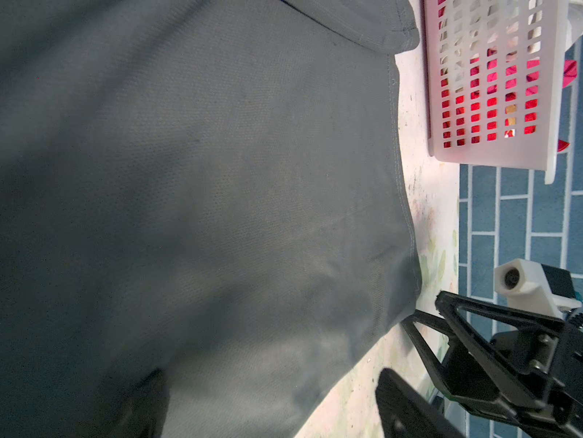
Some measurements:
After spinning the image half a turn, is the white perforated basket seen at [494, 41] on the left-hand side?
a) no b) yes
b
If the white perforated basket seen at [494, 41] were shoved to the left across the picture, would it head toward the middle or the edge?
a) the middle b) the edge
a
